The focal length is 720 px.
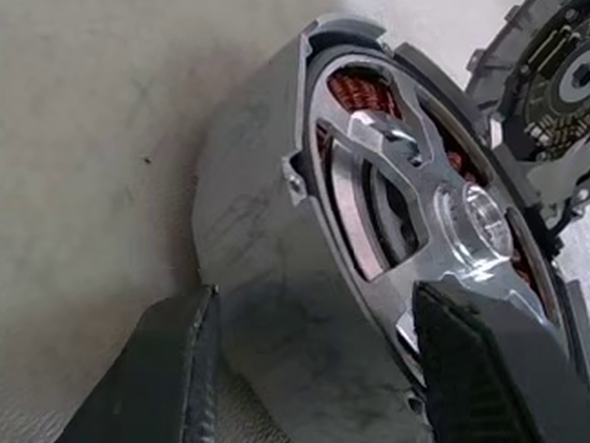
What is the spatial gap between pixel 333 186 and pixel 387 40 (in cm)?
7.2

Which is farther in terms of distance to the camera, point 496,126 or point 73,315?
point 496,126

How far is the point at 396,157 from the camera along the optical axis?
153 millimetres

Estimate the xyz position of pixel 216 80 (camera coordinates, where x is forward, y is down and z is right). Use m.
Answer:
(0.154, -0.030, -0.017)

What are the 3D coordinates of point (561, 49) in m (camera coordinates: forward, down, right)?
(0.182, -0.042, 0.065)

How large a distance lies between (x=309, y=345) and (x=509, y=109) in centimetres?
10.5

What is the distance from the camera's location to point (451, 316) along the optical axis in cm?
9.2

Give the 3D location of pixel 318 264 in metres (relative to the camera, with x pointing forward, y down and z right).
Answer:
(0.108, 0.006, 0.003)

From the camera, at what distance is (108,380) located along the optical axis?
0.08 metres

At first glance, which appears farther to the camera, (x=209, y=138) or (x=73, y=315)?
(x=209, y=138)

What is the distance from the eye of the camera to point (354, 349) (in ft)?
0.35

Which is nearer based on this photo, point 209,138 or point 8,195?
point 8,195

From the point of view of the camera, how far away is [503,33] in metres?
0.20

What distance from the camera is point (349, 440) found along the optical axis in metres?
0.12

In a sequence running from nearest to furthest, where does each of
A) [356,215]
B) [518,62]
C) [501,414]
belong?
[501,414] < [356,215] < [518,62]

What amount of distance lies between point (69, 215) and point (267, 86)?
5.1 centimetres

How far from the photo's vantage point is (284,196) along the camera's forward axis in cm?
11.4

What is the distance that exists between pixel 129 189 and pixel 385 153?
5.6 centimetres

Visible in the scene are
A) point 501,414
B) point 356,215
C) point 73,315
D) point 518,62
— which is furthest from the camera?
point 518,62

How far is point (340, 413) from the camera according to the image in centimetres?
11.6

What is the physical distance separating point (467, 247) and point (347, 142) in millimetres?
35

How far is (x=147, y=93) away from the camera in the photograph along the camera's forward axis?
0.14m

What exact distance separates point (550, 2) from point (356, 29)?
53 mm
